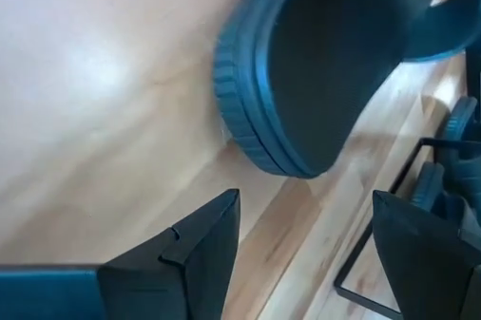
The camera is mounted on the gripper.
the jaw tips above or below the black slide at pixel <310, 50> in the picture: below
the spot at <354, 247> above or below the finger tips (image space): below
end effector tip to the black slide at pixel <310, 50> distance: 63 millimeters
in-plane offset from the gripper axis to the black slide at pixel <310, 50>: 1 millimeter to the right, then 51 millimeters up
